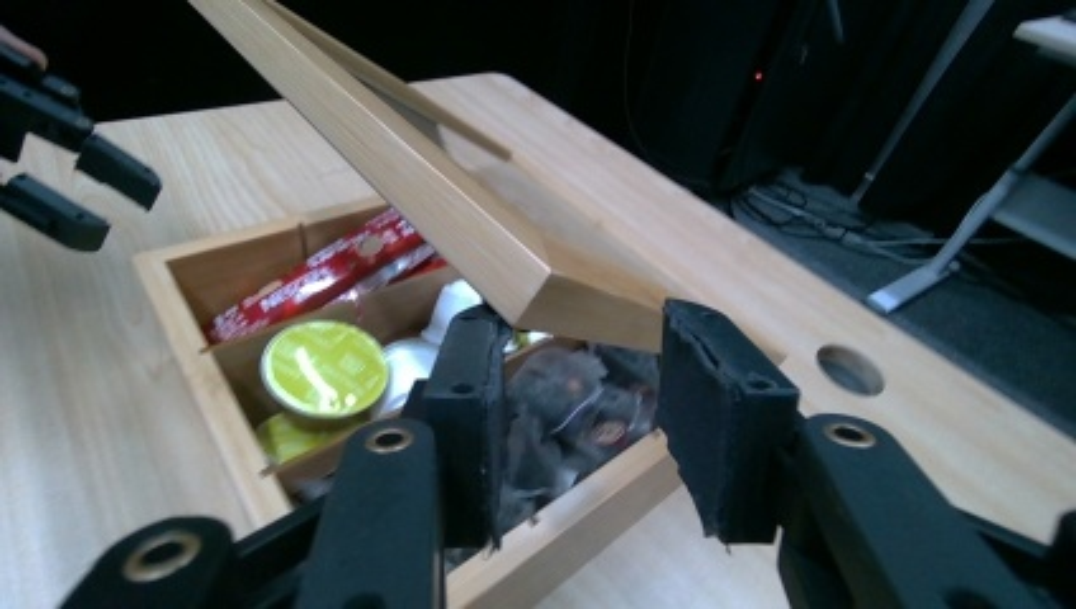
width of the lid seen at x=323, y=361? Reply in plain English. Answer: A grasp on the lid seen at x=323, y=361 requires a jaw opening of about 5.1 cm.
